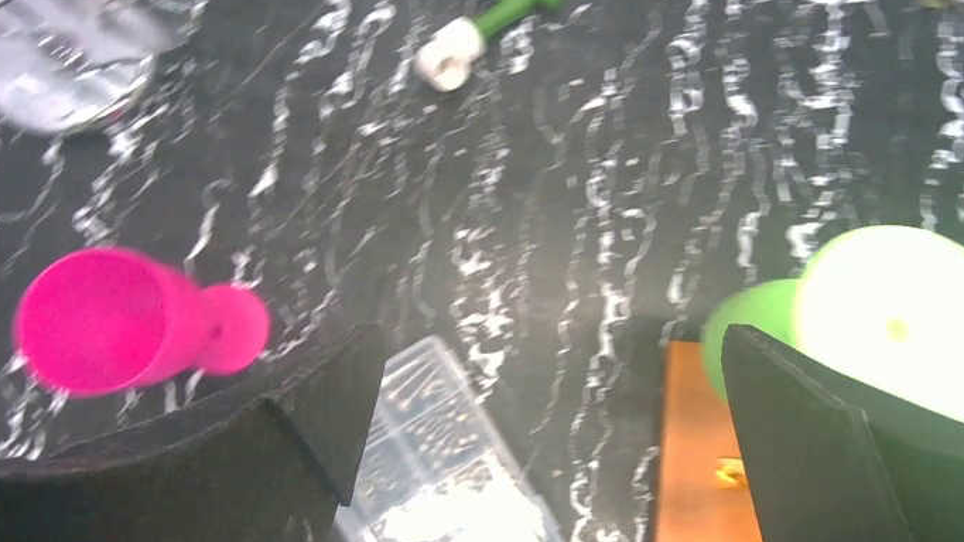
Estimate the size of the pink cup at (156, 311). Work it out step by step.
Physical span ≈ 17.8 cm
Opposite edges: (14, 334), (255, 296)
Span in pixels = √((255 - 14)² + (334 - 296)²) = 244 px
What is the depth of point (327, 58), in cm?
54.9
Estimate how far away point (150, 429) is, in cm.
8.3
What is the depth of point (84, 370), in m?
0.359
